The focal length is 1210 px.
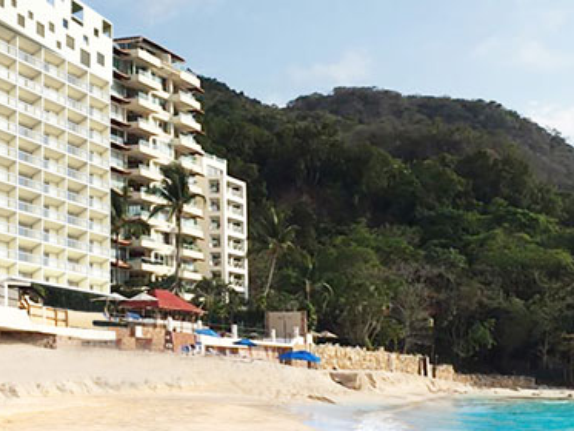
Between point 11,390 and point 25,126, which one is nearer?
point 11,390

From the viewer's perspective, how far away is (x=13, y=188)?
6878 cm

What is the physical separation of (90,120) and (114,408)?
5404cm

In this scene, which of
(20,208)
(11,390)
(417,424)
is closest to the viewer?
(11,390)

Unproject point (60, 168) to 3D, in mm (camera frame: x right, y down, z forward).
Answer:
(-13850, -2871, 73772)

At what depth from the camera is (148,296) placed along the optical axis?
58.7 m

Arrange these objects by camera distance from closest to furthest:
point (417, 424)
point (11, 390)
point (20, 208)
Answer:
point (11, 390)
point (417, 424)
point (20, 208)

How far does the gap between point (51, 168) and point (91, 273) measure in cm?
734

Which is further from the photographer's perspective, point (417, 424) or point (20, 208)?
point (20, 208)

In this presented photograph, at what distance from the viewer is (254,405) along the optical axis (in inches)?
1269

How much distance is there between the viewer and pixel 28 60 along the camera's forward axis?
71480 mm

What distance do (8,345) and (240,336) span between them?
26879 mm

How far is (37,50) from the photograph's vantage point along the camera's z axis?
73174 mm

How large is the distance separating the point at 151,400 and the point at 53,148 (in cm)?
4571

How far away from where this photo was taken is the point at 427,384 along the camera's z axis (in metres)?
65.7

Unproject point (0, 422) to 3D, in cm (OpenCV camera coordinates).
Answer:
(-495, 358, 2082)

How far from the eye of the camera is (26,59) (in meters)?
71.4

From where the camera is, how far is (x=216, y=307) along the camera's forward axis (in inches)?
3018

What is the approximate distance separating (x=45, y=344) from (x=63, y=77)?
1184 inches

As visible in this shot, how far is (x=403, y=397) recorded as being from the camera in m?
51.2

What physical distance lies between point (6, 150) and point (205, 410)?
44273 millimetres

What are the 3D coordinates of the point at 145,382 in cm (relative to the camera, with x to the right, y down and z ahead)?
(-406, 478, 3456)

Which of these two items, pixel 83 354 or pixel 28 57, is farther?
pixel 28 57
